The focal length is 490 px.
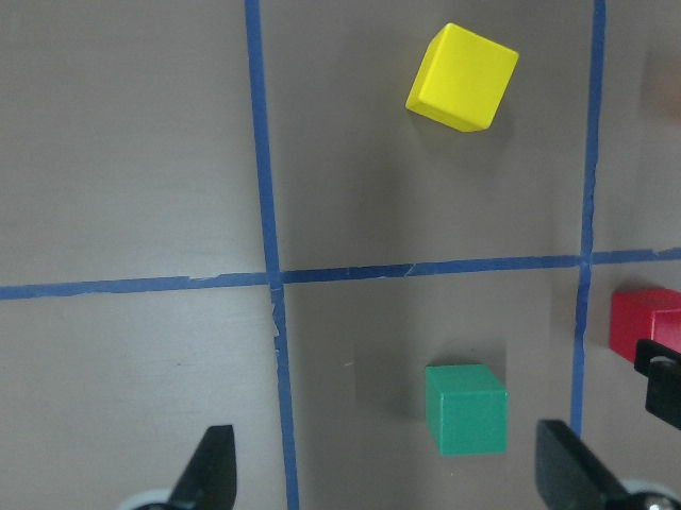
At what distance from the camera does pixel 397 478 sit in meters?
0.41

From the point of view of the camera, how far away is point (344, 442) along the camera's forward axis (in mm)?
401

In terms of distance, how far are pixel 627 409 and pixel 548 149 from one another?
0.23 metres

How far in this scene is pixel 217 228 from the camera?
361 millimetres

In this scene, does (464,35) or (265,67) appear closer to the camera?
(464,35)

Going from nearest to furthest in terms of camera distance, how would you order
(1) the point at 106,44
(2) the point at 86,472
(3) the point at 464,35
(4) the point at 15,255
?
1. (3) the point at 464,35
2. (1) the point at 106,44
3. (4) the point at 15,255
4. (2) the point at 86,472

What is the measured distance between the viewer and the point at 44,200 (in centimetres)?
34.9

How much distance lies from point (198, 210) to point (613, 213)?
0.31 m

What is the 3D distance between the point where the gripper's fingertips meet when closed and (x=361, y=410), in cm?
24.6

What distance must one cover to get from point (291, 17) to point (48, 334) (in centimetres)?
29.0

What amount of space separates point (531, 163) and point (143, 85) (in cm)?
28.3

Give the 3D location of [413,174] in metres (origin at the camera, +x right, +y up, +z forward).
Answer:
(0.051, 0.060, 0.362)

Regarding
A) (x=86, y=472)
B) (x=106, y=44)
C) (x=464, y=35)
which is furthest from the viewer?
(x=86, y=472)

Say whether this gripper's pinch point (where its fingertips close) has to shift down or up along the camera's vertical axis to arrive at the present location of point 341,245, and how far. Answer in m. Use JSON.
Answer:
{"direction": "up", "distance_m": 0.066}

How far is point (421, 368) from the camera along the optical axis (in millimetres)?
393

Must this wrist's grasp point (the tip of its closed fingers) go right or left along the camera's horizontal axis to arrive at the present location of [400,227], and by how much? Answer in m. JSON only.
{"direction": "right", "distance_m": 0.030}

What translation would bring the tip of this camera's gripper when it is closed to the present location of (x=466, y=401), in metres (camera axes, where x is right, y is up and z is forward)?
(0.074, -0.044, 0.185)

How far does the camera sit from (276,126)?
34.9 centimetres

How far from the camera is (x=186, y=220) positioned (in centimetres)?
35.8

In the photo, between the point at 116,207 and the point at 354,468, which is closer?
the point at 116,207

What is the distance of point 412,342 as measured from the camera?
38.8 centimetres

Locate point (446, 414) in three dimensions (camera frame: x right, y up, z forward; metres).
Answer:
(0.072, -0.111, 0.346)

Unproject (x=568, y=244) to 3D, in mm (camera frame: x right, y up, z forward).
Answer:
(174, 9, 381)

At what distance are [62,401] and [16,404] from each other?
3.5 centimetres

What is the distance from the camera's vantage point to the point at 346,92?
348 millimetres

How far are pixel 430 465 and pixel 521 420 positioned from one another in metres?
0.09
